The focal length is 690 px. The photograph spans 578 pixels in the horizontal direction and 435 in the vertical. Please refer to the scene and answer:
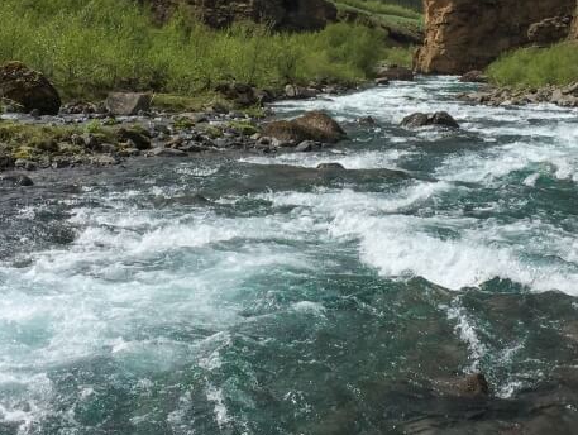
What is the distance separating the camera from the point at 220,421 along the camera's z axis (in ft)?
21.1

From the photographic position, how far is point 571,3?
195 ft

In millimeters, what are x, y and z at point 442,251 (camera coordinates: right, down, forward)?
(2319, 480, 10567)

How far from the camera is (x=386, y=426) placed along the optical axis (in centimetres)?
634

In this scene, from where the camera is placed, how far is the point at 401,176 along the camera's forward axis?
16218 mm

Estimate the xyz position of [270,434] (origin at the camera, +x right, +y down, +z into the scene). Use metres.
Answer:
(-0.16, 1.84, 6.25)

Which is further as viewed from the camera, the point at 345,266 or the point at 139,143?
the point at 139,143

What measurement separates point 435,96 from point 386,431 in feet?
120

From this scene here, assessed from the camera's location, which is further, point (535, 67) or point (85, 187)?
point (535, 67)

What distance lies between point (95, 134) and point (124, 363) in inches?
482

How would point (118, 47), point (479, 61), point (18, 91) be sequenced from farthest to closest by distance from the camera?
point (479, 61) → point (118, 47) → point (18, 91)

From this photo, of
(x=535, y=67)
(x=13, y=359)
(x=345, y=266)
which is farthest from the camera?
(x=535, y=67)

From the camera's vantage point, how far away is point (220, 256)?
10634mm

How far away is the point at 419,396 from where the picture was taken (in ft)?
22.3

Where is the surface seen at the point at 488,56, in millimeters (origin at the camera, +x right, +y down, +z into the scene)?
(18353, -14825, 61859)

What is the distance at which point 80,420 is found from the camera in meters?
6.39

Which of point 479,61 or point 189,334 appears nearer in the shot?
point 189,334

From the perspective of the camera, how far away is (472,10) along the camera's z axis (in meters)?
61.1

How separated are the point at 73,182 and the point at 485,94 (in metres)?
31.4

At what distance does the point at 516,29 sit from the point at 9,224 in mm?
57873

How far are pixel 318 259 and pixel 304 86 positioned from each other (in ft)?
104

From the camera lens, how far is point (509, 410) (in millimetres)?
6517

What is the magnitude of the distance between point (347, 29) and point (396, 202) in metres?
43.2
